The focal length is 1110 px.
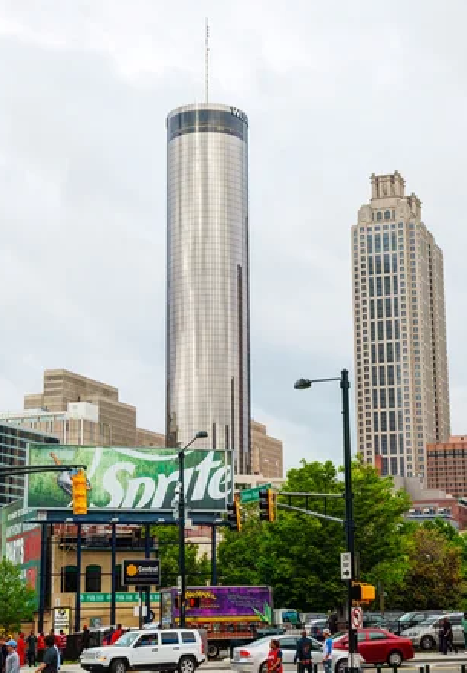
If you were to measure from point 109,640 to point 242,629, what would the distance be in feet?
23.1

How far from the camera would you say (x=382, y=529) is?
77388 mm

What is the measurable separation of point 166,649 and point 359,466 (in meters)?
39.1

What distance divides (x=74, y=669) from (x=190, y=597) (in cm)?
655

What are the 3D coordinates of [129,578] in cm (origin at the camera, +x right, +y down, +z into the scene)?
(-574, 1339, 6180)

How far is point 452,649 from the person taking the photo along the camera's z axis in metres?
54.2

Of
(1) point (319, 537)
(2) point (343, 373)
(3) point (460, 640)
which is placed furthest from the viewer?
(1) point (319, 537)

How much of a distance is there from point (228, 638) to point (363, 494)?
70.3 ft

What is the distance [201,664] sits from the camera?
1869 inches

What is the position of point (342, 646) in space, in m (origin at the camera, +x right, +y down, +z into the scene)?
(4.08, 11.60, 41.74)

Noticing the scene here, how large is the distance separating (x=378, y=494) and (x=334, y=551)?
5.05 m

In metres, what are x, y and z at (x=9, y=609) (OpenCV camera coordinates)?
(-15.40, 18.81, 77.37)

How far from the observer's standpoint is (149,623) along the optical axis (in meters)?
69.9

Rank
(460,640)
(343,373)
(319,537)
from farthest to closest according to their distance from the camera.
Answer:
(319,537)
(460,640)
(343,373)

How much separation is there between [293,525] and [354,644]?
146ft

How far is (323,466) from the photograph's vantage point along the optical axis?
259ft

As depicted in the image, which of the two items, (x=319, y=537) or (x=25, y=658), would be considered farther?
(x=319, y=537)

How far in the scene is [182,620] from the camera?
5123 centimetres

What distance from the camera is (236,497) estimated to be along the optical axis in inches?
2201

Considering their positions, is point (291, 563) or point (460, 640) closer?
point (460, 640)

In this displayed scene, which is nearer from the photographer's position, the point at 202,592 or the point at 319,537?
the point at 202,592

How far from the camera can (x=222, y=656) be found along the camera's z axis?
196 ft

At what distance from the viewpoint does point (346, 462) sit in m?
33.6
